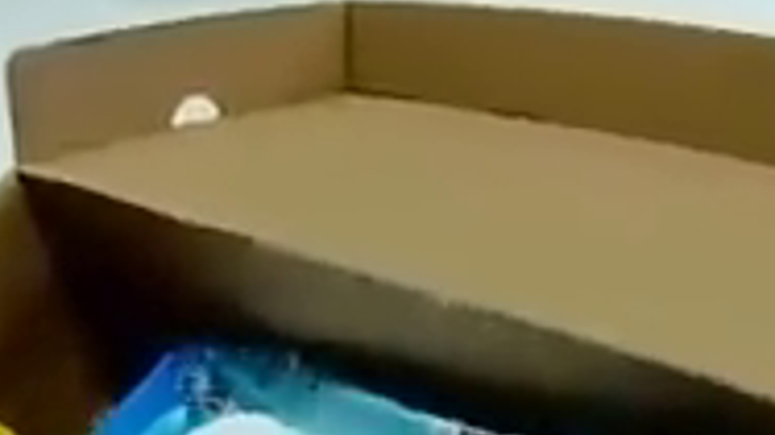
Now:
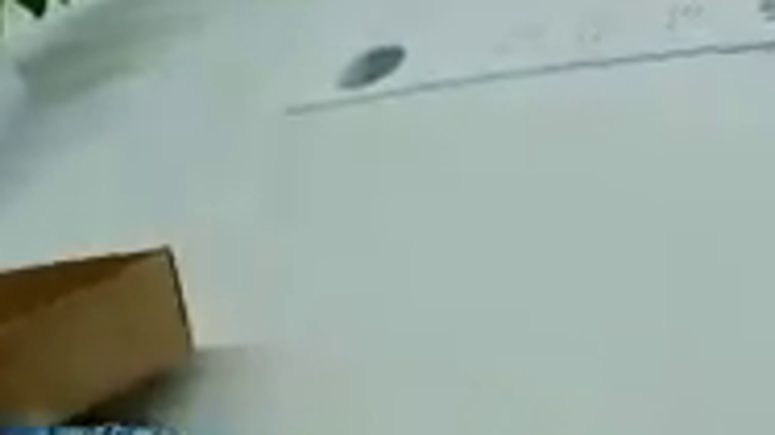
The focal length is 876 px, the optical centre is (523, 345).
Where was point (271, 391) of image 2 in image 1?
out of view
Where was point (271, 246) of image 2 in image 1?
out of view
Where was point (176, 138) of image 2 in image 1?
out of view
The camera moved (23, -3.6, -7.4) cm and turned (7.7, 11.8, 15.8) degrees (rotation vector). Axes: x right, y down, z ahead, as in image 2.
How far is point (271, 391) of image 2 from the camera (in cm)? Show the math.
In image 1: out of view, so can't triangulate
Depth by eye ≈ 29.6 cm
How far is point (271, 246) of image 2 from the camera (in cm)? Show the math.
In image 1: out of view, so can't triangulate
Depth by eye ≈ 35.9 cm
